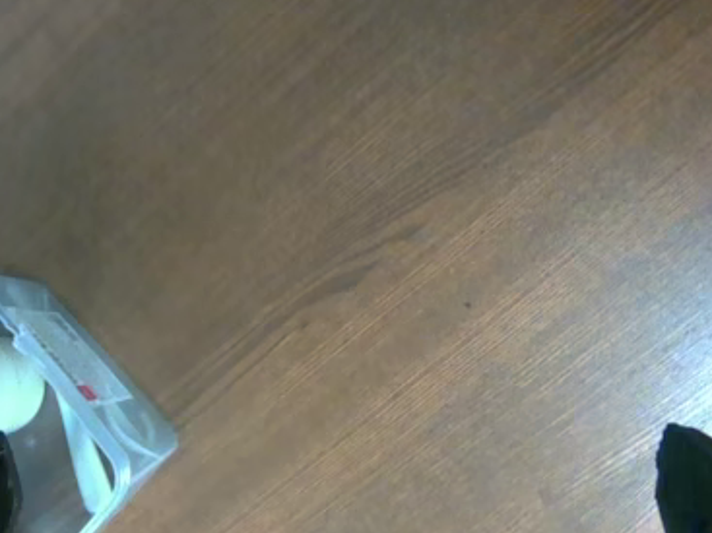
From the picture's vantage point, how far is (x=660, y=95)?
400 mm

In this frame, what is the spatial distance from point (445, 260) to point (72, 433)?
282 mm

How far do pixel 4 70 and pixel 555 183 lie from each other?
16.38 inches

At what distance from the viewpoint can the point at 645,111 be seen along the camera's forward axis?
40.1 centimetres

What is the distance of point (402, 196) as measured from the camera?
1.374ft

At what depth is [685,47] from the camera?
15.75 inches

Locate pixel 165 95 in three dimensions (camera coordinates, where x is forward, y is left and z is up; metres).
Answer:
(0.446, 0.139, 0.125)

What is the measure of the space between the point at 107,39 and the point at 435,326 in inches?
12.58

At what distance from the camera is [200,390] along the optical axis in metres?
0.430

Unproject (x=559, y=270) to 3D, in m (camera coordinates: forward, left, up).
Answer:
(0.403, -0.127, -0.002)

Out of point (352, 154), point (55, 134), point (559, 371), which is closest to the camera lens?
point (559, 371)

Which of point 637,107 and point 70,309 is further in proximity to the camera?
point 70,309

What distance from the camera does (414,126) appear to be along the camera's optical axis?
421 mm

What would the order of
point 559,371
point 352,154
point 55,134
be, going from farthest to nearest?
point 55,134
point 352,154
point 559,371

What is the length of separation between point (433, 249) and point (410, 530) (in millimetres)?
178

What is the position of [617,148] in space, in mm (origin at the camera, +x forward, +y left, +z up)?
(402, -165, 75)

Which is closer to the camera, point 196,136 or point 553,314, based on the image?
point 553,314

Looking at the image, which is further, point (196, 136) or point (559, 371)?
point (196, 136)

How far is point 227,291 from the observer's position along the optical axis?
431 mm

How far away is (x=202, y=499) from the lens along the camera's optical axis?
42.5 cm

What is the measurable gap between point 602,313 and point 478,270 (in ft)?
0.259

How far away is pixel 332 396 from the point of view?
417 millimetres

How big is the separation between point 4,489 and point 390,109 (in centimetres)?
36.8
